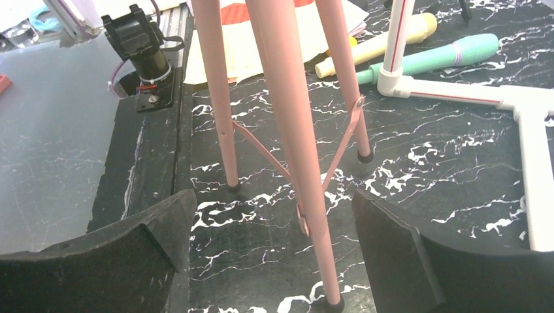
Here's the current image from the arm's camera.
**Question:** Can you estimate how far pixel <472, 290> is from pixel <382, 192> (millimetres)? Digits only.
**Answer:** 318

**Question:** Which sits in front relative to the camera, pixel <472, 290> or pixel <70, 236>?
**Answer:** pixel <472, 290>

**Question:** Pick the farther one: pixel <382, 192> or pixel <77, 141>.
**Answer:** pixel <77, 141>

